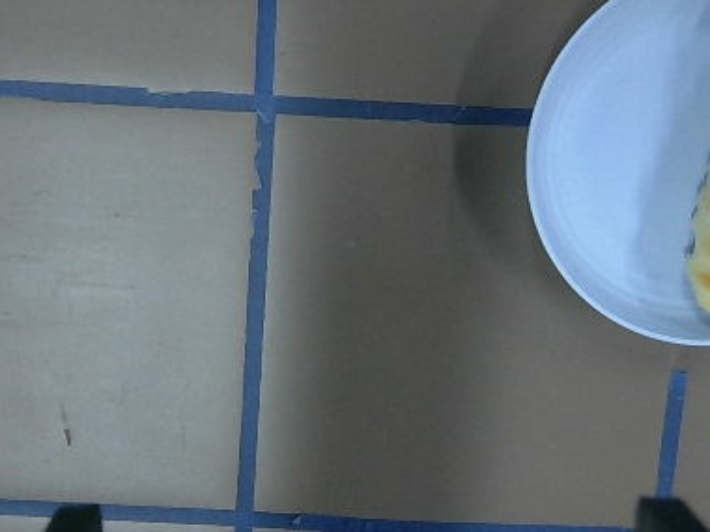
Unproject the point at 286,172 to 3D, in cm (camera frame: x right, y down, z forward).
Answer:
(-3.7, -5.1, 46.8)

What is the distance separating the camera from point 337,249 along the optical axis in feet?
1.573

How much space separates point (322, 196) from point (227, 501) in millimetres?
187

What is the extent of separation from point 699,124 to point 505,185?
110 mm

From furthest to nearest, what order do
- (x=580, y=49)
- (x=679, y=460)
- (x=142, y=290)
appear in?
(x=679, y=460) → (x=142, y=290) → (x=580, y=49)

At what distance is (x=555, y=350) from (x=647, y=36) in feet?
0.587

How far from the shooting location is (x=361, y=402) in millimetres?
500

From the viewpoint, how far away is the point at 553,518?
0.525m

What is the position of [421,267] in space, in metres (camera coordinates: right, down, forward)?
(0.037, 0.001, 0.486)

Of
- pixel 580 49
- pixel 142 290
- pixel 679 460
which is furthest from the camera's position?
pixel 679 460

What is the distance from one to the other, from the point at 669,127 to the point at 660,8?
65 mm

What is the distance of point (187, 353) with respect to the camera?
48.7 cm

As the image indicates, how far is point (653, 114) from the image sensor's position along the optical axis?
0.474m

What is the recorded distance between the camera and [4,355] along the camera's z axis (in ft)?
1.577

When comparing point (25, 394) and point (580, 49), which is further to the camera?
point (25, 394)

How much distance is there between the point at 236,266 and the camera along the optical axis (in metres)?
0.478

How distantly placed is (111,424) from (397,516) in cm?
17.4

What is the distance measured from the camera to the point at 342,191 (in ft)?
1.550

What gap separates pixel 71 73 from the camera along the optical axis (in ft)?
1.469

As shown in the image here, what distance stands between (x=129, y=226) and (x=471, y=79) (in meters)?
0.203

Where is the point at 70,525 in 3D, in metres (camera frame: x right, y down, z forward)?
(-0.045, 0.041, 0.137)
